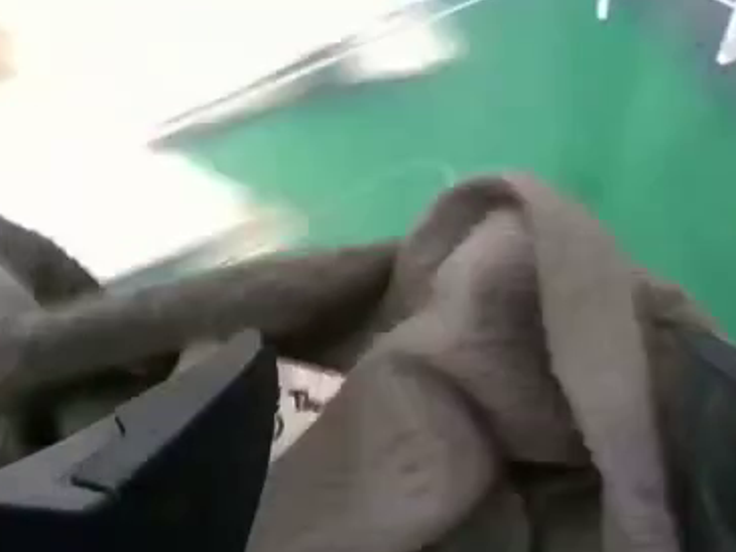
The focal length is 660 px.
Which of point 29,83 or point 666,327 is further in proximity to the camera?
point 29,83

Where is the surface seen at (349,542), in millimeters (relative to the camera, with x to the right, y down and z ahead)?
(-3, 45, 112)

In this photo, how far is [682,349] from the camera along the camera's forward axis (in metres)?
0.10

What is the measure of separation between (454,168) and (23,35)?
8.61 inches

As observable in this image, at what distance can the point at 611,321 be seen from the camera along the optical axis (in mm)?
103

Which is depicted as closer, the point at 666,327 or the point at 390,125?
the point at 666,327

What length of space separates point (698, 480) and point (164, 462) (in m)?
0.07

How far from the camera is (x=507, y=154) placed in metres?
0.31

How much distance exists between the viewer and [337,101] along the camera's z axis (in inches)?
12.58

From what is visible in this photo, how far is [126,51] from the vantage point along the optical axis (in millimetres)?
320

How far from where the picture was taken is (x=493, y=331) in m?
0.12

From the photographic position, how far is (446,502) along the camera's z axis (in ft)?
0.36

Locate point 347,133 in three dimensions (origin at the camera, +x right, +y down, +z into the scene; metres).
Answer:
(-0.009, -0.069, 0.313)

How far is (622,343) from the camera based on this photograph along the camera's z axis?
0.10 meters

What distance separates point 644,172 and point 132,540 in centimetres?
29.1

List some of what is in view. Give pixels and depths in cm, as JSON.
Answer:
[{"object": "bunched dark grey towel", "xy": [527, 365], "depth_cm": 11.5}]

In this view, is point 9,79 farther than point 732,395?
Yes

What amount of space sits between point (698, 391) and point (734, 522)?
0.059 feet
